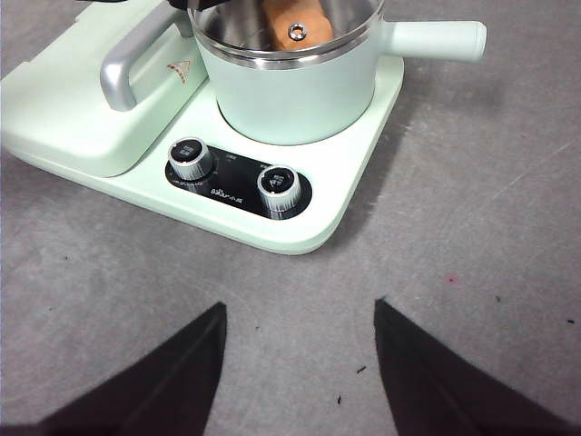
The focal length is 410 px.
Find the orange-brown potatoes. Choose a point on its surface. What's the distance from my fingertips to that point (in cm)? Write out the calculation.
Where the fingertips would meet: pixel (300, 314), depth ≈ 12.3 cm
Orange-brown potatoes: pixel (289, 20), depth ≈ 32.6 cm
Ahead = object depth − fingertip depth = 32.6 − 12.3 = 20.3 cm
Right of the fingertips ≈ -0.8 cm
Down from the fingertips ≈ -18.5 cm
Straight-line distance = √(ahead² + right² + down²) = √(20.3² + (-0.8)² + (-18.5)²) = 27.5 cm
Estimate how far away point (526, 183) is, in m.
0.383
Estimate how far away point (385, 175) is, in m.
0.404
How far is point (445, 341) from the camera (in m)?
0.313
